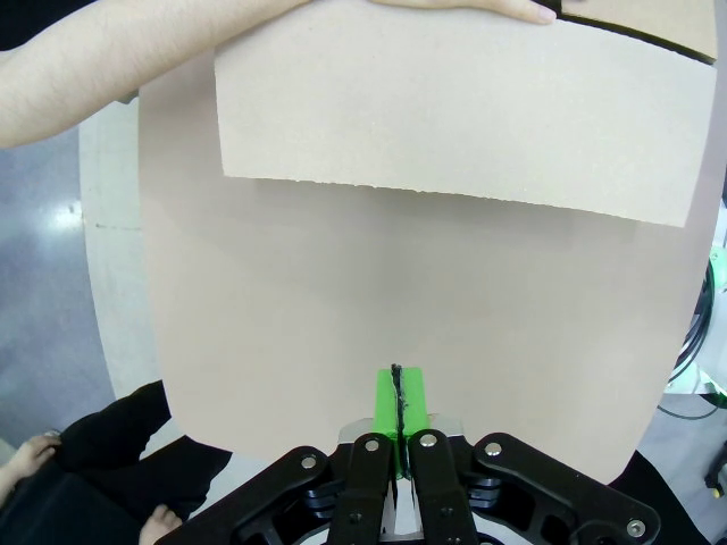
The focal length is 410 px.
If you stretched a string from the spot at pixel (401, 311) straight to the spot at pixel (496, 313), how long would it be? I need it in millimetres. Just the number.
=> 91
If you stretched a string from the spot at pixel (563, 106) straight to the spot at pixel (584, 154), how long would it be? I need it in millimetres. Just the number.
=> 32
If you stretched a string from the spot at pixel (249, 511) straight to the spot at pixel (289, 333), how long would it be? I need it in millimetres. Just the number.
=> 335
Need depth of the spot at pixel (496, 313) from the camera. I need it in millimetres. Just the number.
=> 372
Estimate the distance between the camera and the spot at pixel (401, 311). I need it in millimetres. Just the number.
=> 386
Next: the spot at pixel (563, 106) or the spot at pixel (249, 511), which is closer to the camera?
=> spot at pixel (249, 511)
